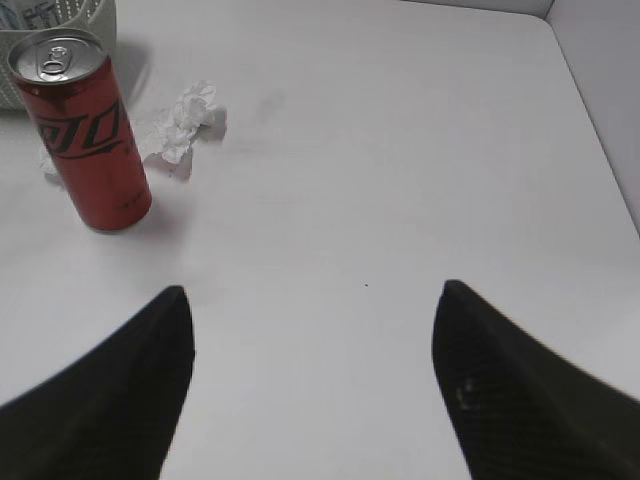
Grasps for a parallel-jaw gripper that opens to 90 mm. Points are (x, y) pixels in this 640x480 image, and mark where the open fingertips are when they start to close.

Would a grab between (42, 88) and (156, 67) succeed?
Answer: No

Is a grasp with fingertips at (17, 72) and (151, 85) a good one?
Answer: Yes

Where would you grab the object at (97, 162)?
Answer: [[4, 111], [135, 79]]

